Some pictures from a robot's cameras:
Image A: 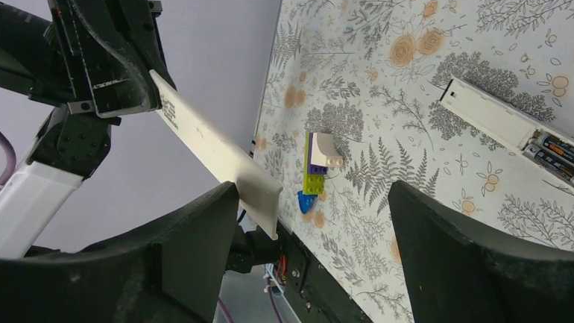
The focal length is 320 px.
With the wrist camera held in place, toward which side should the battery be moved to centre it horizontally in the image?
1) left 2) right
1
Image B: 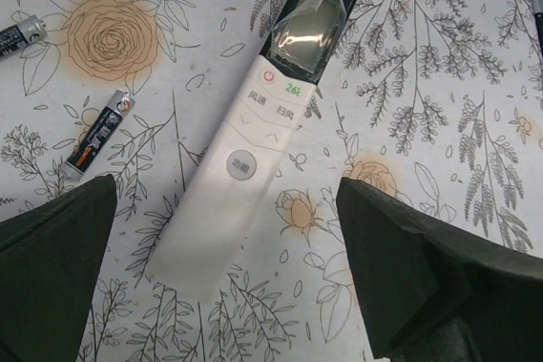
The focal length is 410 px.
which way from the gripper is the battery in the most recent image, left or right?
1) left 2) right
1
